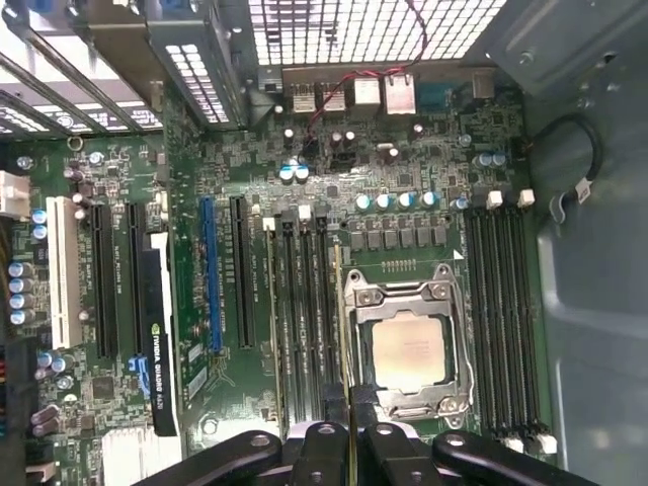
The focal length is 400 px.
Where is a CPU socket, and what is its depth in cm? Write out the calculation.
Position in the image: (406, 324)
Opposite edges: (402, 283), (418, 419)
Span in the image = √((418 − 402)² + (419 − 283)²) = 137 px
Actual span ≈ 8.3 cm
Depth = focal length × actual span / span in the image = 400 × 8.3 / 137 = 24.2 cm
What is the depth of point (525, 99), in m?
0.256
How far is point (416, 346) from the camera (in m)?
0.241
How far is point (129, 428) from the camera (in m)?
0.233
